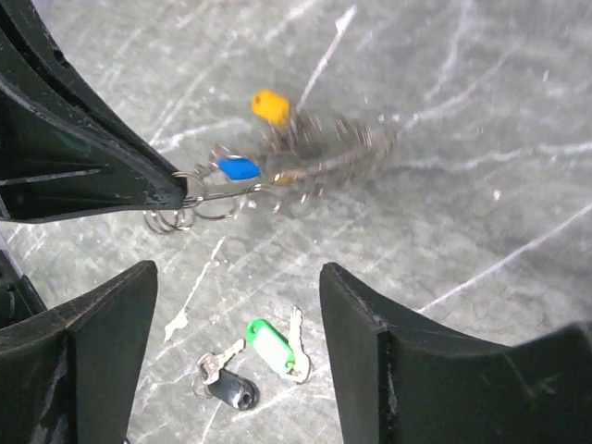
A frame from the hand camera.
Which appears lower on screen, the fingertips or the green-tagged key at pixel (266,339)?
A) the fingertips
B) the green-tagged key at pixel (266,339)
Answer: B
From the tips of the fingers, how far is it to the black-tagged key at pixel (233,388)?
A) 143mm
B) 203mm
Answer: B
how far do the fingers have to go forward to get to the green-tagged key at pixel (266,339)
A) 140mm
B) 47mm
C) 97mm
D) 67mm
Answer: B
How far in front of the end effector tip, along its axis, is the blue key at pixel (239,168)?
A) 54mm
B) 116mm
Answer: B
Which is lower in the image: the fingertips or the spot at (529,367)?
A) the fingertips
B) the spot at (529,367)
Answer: B
